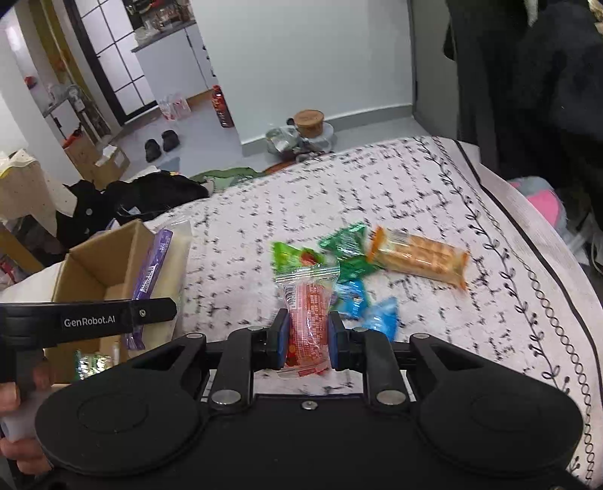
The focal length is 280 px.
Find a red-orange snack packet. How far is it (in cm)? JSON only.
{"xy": [306, 288], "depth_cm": 14.5}
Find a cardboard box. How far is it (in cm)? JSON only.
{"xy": [99, 269], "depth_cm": 33.4}
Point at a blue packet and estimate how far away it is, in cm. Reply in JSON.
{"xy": [380, 317], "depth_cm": 23.7}
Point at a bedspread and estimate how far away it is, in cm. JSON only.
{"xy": [528, 312], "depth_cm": 20.9}
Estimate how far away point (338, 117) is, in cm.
129.3
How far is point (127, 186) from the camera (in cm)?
128.4
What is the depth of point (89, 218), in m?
1.122
